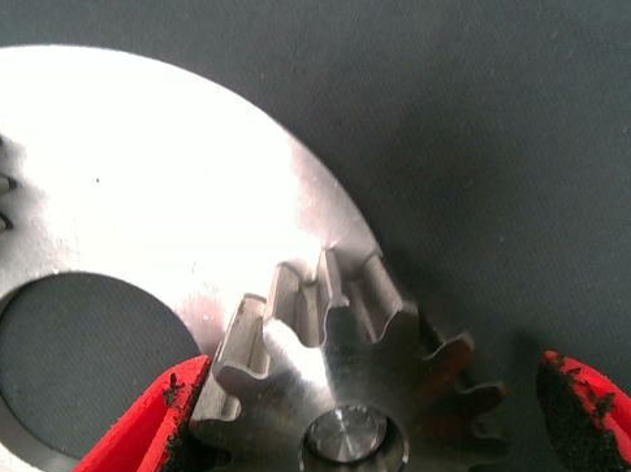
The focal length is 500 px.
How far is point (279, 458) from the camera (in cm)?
7.7
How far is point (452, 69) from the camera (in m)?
0.104
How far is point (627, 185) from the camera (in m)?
0.112
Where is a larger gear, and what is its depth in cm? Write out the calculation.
Position in the image: (342, 408)
Edge pixels: (196, 408), (498, 402)
Span in the image = sqrt((498 - 196)^2 + (408 - 402)^2) = 302 px
Physical span ≈ 4.7 cm
Depth = focal length * physical span / span in the image = 500 * 4.7 / 302 = 7.8 cm
